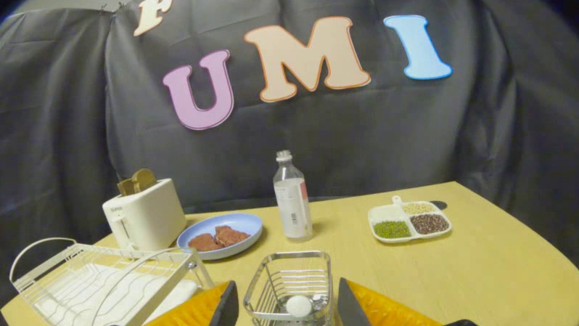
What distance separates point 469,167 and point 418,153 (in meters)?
0.188

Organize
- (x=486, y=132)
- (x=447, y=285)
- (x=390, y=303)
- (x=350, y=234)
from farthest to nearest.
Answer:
(x=486, y=132), (x=350, y=234), (x=447, y=285), (x=390, y=303)

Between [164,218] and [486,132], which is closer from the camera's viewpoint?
[164,218]

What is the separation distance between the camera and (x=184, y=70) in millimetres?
780

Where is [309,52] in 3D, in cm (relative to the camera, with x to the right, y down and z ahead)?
(6.2, -40.7, 68.3)

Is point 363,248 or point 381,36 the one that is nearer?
point 363,248

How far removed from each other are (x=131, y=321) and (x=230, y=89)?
770 millimetres

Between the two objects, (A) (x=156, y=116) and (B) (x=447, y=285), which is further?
(A) (x=156, y=116)

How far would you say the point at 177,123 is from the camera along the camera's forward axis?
0.815 m

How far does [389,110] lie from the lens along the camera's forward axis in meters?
0.652

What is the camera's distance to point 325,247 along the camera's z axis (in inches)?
15.62

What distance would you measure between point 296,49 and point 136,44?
778mm

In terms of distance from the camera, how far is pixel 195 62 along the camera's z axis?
2.518 feet

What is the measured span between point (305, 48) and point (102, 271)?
2.942 ft

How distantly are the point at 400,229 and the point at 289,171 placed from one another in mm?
235

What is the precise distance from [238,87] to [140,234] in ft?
1.933

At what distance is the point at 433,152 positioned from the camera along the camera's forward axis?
0.624 m

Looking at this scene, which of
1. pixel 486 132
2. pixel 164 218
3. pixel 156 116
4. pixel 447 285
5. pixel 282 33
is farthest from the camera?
pixel 156 116

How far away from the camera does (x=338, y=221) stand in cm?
48.7

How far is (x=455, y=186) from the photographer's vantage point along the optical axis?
1.748 ft

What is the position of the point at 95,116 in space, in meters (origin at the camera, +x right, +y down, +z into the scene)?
(-0.889, -0.288, 0.808)

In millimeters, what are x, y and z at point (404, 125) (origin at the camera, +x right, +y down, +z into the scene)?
(339, -136, 645)

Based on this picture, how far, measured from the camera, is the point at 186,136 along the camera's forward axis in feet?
2.678
